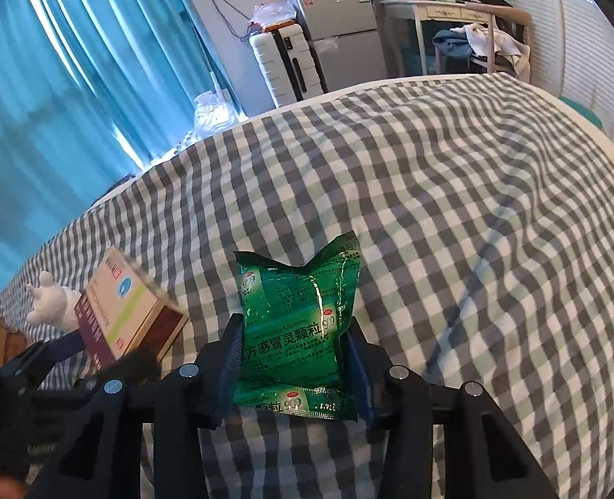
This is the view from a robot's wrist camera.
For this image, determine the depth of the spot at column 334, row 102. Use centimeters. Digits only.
22.6
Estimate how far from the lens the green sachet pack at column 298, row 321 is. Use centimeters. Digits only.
11.5
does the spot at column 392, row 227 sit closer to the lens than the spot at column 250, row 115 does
yes
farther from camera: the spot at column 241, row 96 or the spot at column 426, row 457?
spot at column 241, row 96
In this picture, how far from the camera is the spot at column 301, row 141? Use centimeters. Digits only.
19.2
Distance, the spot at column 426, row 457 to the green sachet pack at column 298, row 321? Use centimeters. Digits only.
8.2
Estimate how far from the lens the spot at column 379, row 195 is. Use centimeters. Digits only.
16.1
